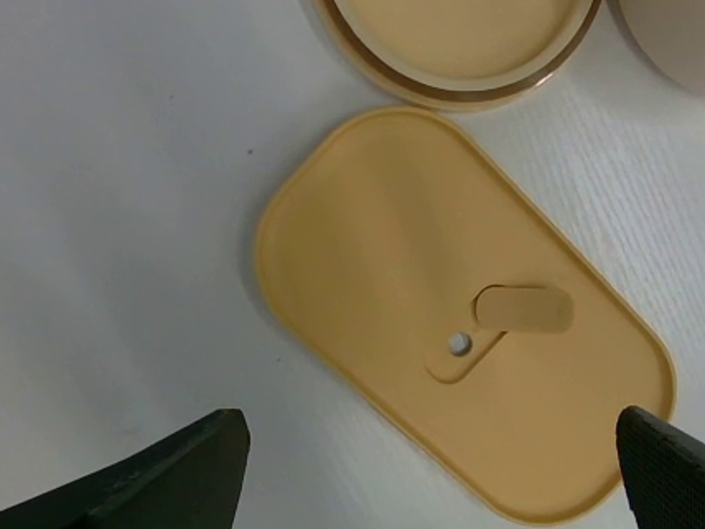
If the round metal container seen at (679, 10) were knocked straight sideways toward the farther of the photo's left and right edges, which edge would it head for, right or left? left
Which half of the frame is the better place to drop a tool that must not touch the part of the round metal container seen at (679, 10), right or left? left
